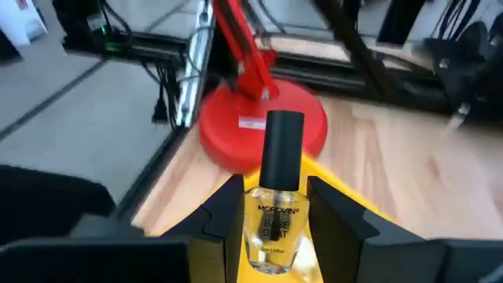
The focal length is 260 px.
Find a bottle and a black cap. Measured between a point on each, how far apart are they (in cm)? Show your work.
Bottle: at (277, 205), depth ~ 8.2 cm
Black cap: at (281, 152), depth ~ 8.8 cm
Offset across the image ~ 1.7 cm
Depth offset = 8.8 - 8.2 = 0.6 cm
Distance = sqrt(offset across the image**2 + depth offset**2) = sqrt(1.7**2 + 0.6**2) = 1.8 cm
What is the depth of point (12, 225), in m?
0.458
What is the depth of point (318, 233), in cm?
8.6
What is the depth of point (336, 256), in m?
0.073
